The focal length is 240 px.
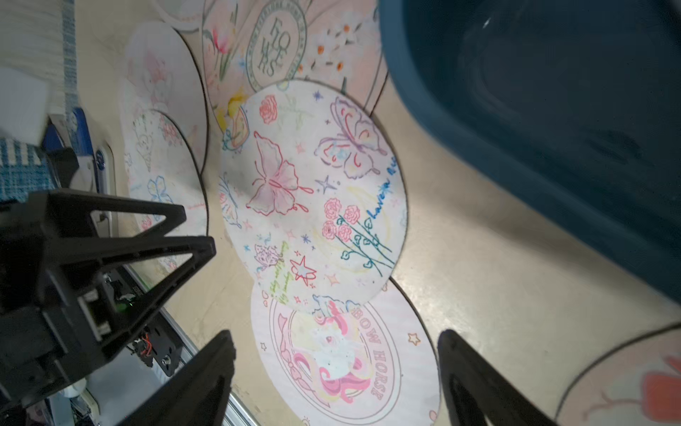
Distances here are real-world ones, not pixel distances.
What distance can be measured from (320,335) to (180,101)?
10.32 inches

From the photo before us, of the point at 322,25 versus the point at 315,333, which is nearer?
the point at 322,25

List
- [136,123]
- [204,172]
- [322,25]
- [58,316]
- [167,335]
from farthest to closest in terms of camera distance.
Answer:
[167,335] → [136,123] → [204,172] → [322,25] → [58,316]

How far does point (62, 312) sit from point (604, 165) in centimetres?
25.7

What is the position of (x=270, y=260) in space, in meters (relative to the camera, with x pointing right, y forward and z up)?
(-0.062, 0.225, -0.042)

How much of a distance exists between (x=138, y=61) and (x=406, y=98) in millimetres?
350

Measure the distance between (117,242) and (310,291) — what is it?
13.4 cm

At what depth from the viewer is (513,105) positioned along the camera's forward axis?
116 millimetres

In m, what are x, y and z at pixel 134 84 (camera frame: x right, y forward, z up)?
(-0.246, 0.290, 0.144)

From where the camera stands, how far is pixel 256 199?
22.2 cm

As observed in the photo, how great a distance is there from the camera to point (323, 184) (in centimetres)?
18.5

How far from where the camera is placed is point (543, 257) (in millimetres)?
127

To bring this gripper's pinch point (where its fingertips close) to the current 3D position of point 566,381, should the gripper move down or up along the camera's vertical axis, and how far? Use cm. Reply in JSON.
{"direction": "down", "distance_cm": 3.6}

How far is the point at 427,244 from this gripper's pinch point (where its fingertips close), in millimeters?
89

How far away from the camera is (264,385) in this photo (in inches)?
10.28

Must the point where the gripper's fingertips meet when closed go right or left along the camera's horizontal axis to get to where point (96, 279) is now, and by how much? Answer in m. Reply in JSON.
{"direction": "left", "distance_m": 0.121}

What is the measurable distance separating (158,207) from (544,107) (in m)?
0.27

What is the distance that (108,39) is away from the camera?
0.30 m

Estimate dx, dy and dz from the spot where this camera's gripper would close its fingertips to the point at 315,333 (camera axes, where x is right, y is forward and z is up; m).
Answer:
(-0.019, 0.118, -0.051)

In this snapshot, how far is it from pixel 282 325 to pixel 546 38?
0.26 meters

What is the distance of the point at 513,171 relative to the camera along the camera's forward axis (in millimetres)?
66

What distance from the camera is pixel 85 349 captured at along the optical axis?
12.3 cm

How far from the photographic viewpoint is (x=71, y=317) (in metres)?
0.12

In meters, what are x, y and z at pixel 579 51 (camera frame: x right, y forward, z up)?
(0.105, 0.103, 0.064)

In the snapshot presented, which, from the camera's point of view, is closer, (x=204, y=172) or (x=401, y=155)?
(x=401, y=155)

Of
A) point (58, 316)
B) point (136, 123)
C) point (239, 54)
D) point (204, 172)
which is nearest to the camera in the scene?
point (58, 316)

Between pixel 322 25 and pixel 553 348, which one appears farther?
pixel 322 25
